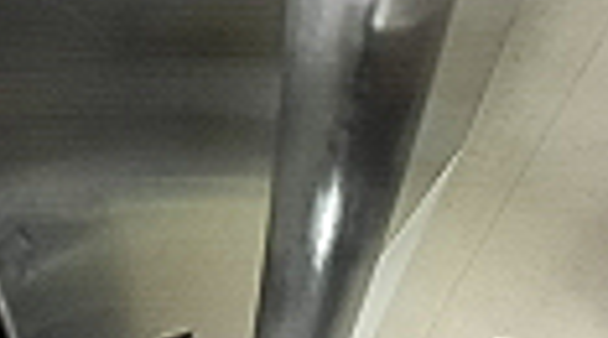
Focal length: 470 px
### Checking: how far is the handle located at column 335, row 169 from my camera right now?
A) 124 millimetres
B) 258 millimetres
A) 124 millimetres

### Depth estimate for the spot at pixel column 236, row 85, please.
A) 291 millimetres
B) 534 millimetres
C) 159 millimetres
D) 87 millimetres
C) 159 millimetres

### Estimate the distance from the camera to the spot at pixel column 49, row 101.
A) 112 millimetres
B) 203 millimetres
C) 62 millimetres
A) 112 millimetres

